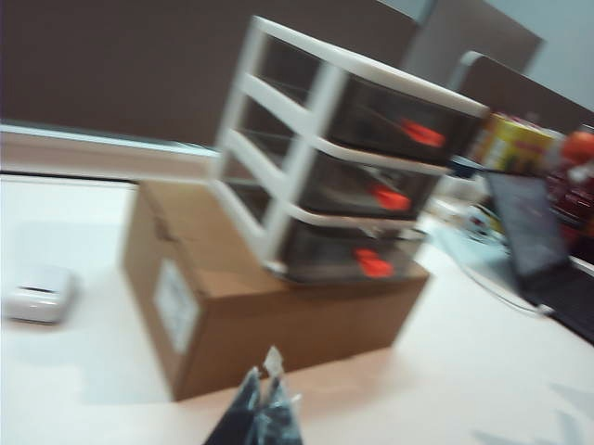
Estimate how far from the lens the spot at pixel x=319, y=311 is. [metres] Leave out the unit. 0.339
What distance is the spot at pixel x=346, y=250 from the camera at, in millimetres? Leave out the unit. 318
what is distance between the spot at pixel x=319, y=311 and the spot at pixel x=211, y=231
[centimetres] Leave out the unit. 10.8
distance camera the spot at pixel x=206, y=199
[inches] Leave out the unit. 15.0
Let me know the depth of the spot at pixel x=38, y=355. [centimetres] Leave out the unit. 28.8
